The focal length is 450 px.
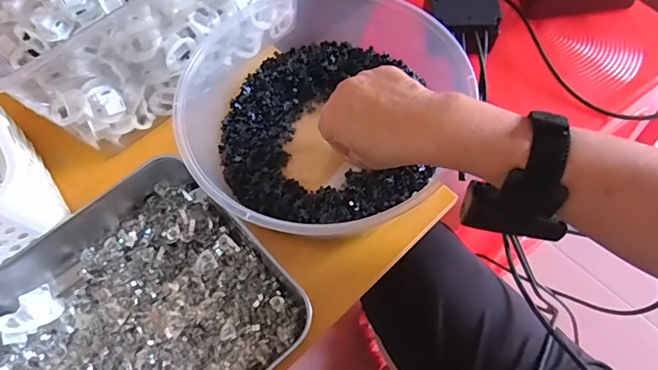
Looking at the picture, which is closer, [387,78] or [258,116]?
[387,78]

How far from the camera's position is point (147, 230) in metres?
0.389

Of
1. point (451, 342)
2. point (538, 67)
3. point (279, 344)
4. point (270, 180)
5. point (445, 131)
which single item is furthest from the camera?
point (538, 67)

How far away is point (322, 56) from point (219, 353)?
29.0 cm

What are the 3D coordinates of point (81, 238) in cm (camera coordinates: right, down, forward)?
(-21.8, 4.7, 39.3)

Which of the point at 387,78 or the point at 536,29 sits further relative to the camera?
the point at 536,29

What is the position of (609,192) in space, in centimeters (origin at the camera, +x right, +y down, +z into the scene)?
(15.9, 0.4, 25.5)

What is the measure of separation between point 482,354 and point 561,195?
212 millimetres

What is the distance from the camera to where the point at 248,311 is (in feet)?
1.159

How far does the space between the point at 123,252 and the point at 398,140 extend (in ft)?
0.832

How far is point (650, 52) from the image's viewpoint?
575mm

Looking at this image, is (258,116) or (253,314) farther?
(258,116)

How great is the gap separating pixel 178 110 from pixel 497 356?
358mm

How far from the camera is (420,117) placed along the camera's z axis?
300mm

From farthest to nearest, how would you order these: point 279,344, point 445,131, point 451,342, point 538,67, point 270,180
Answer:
point 538,67 → point 451,342 → point 270,180 → point 279,344 → point 445,131

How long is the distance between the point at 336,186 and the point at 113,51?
0.232 metres

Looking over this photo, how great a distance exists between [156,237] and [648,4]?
617 millimetres

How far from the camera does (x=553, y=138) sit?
0.876 feet

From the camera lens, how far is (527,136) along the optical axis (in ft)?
0.900

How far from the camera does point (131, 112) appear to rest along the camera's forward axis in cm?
41.3

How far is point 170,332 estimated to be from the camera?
35.3 cm

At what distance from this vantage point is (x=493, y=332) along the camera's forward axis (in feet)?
1.385

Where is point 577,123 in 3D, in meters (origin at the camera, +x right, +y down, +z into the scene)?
(0.265, -0.066, 0.477)
